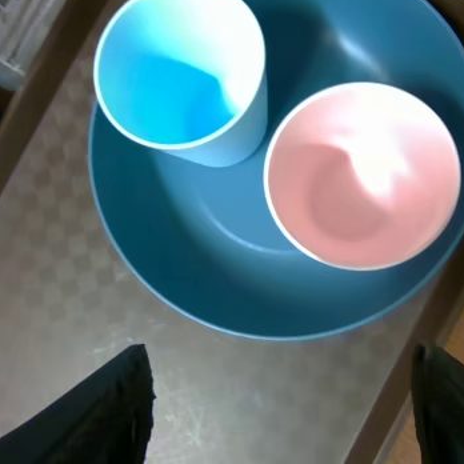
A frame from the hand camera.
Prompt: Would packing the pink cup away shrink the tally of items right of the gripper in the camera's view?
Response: yes

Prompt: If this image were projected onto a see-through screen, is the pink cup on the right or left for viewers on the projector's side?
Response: right

